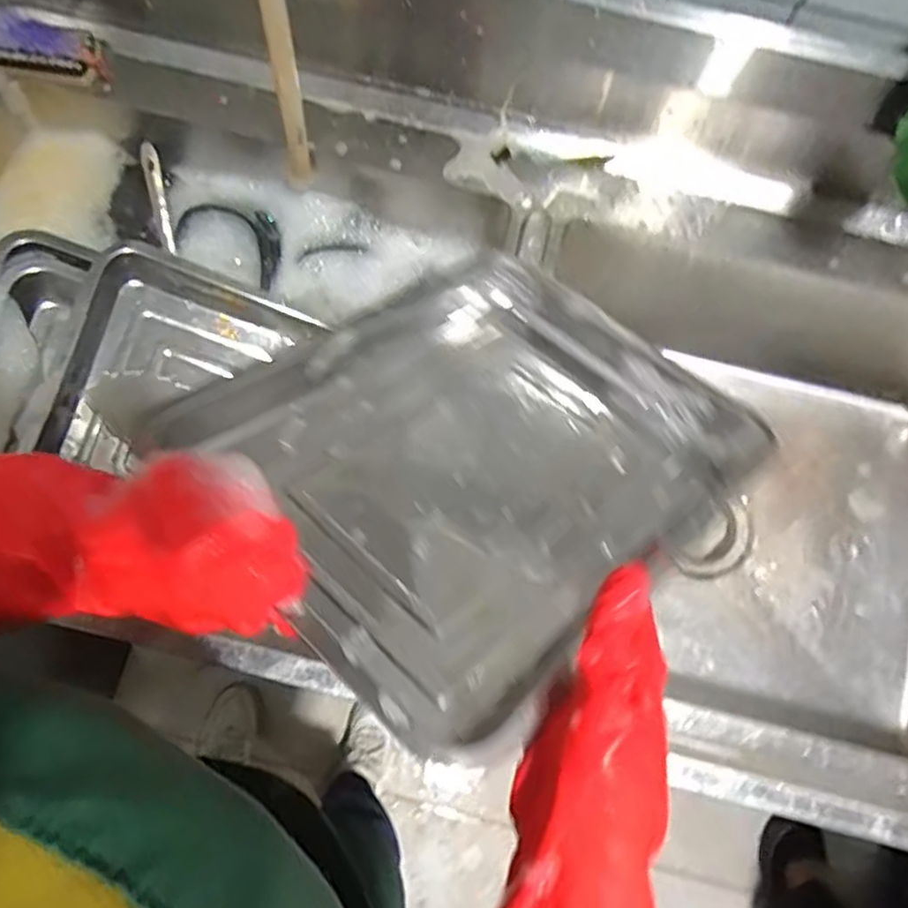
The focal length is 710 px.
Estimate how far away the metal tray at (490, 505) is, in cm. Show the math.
Opposite edges: (307, 645), (626, 327)
Physical span: about 31.9 cm
Span in pixels = sqrt((626 - 307)^2 + (645 - 327)^2) = 450 px
Distance from the camera = focal length * physical span / span in pixels = 710 * 31.9 / 450 = 50.3 cm
